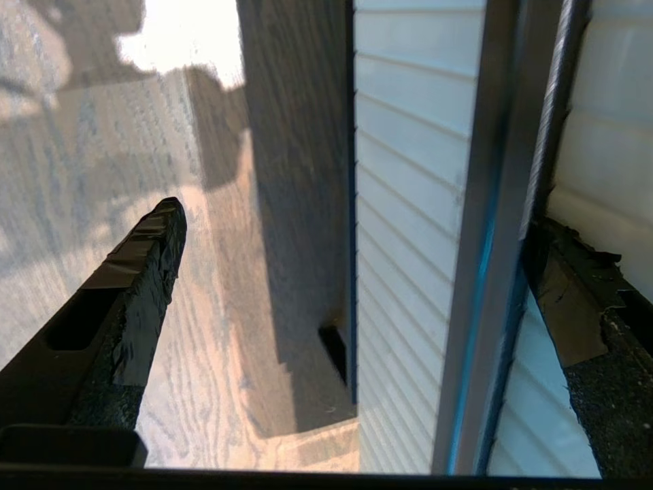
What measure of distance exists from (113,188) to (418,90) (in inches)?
10.64

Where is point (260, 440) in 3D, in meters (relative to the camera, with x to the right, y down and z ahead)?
(-0.082, 0.239, 0.530)

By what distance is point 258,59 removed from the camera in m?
0.340

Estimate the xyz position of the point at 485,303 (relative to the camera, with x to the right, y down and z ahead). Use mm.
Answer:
(51, 19, 141)

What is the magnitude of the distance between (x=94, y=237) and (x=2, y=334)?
0.405 feet

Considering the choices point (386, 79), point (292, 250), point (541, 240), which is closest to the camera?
point (541, 240)

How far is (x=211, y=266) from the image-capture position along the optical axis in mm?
405

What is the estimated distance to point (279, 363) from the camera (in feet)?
1.590

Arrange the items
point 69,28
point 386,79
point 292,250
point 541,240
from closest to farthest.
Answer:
point 541,240
point 386,79
point 69,28
point 292,250

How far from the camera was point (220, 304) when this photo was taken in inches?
16.82

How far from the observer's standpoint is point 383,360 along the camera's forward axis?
0.291 meters

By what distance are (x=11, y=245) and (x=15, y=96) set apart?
11.8cm

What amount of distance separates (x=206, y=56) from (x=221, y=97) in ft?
0.103

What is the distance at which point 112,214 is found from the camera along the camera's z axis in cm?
35.5

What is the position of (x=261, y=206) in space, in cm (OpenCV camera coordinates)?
(-5.9, -3.5, 39.5)

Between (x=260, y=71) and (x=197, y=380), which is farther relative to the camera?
(x=197, y=380)

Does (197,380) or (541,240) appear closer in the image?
(541,240)

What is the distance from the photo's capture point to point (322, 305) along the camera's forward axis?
46.8 cm

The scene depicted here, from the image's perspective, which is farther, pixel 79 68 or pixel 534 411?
pixel 79 68

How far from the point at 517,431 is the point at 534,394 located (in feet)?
0.068

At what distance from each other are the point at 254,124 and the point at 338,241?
0.468 feet

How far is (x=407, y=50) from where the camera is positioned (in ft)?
0.592

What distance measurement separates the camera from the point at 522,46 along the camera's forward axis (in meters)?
0.111
